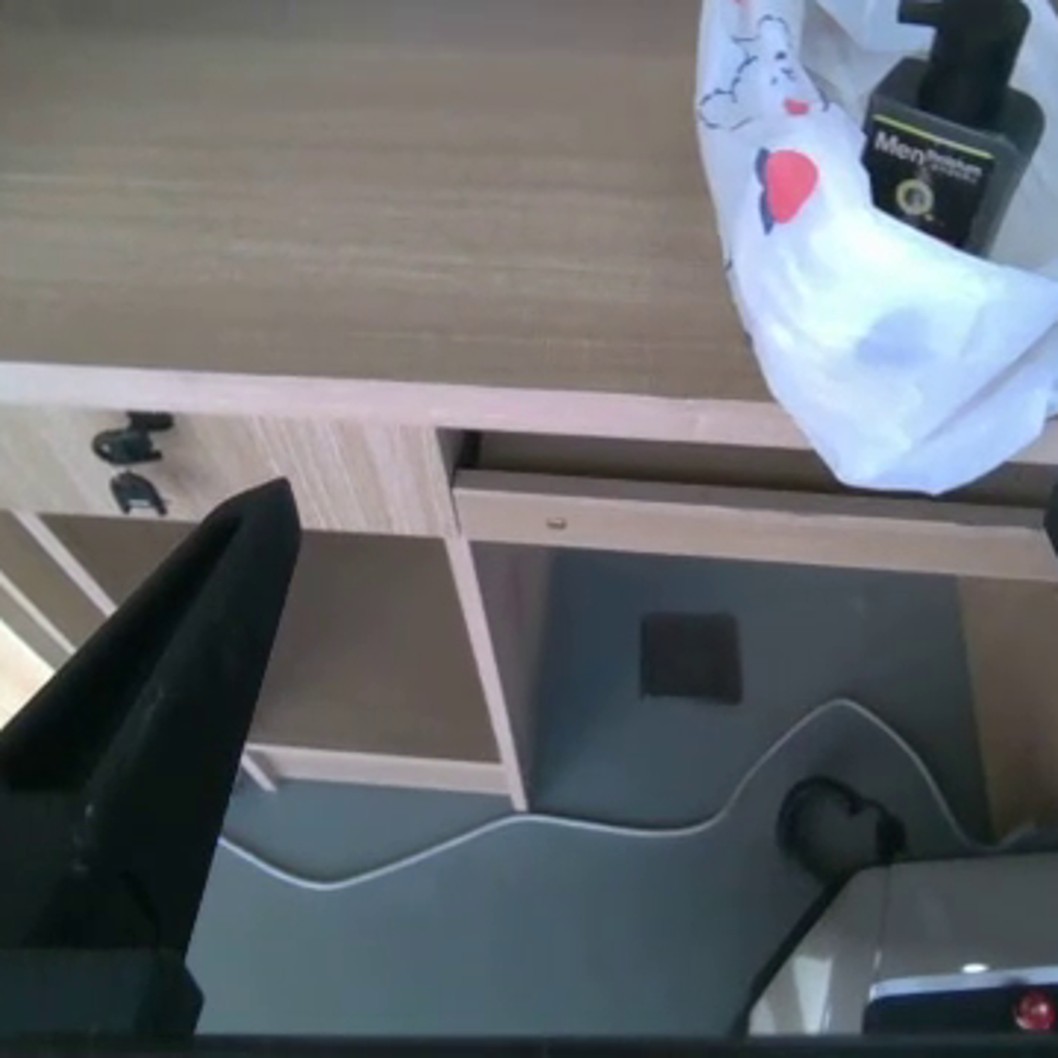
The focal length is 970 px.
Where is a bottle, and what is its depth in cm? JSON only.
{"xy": [953, 127], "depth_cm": 36.1}
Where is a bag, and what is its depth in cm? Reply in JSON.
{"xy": [921, 339], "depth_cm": 33.0}
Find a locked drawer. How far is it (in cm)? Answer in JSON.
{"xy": [45, 459], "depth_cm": 51.5}
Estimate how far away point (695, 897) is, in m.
0.977
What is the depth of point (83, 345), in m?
0.435
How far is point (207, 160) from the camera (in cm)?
50.6
